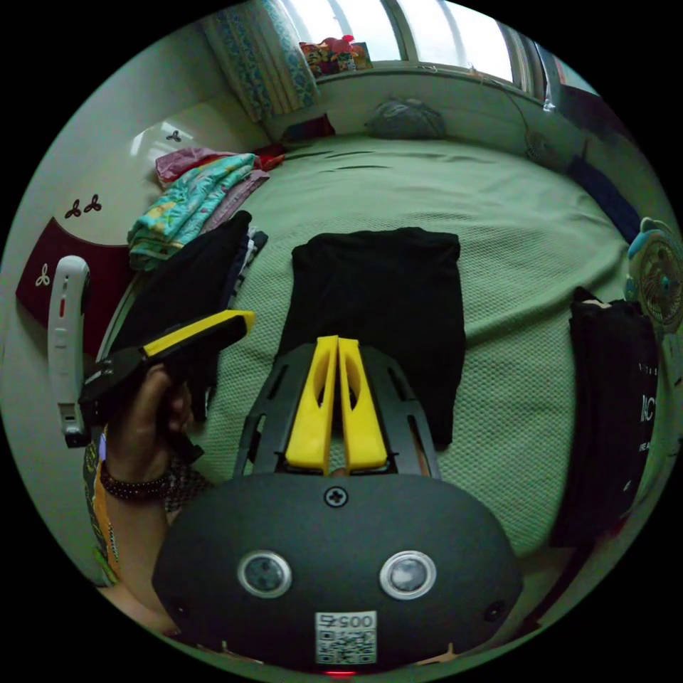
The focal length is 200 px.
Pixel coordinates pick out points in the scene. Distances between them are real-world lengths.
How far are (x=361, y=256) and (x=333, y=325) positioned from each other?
0.144 m

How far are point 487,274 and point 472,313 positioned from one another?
0.352 feet

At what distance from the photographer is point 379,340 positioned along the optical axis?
0.281 meters

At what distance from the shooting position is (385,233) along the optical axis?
34.8cm

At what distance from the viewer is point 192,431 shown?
317mm

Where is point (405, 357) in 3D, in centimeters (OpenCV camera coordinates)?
(8.5, 1.5, 26.6)

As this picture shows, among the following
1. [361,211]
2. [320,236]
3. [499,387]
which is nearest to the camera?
[499,387]

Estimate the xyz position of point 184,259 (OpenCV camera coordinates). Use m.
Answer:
(-0.378, -0.207, 0.357)

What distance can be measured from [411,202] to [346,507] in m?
0.588

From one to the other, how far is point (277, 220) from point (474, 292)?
0.553 m

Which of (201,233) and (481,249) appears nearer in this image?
(481,249)

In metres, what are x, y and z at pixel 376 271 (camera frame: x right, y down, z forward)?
(0.056, -0.127, 0.321)

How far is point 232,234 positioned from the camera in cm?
36.8

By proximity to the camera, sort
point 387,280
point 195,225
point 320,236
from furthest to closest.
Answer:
1. point 195,225
2. point 320,236
3. point 387,280

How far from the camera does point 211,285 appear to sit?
335mm

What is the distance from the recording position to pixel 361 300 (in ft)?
1.009

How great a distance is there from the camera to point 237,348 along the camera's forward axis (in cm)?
34.6

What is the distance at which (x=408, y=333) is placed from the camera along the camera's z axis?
0.275 metres

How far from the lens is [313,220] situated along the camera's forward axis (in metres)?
0.459

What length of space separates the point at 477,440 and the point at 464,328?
16.0 cm

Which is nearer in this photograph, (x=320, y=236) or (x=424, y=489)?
(x=424, y=489)

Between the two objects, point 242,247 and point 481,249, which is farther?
point 242,247

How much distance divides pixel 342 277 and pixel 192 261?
35.2 centimetres
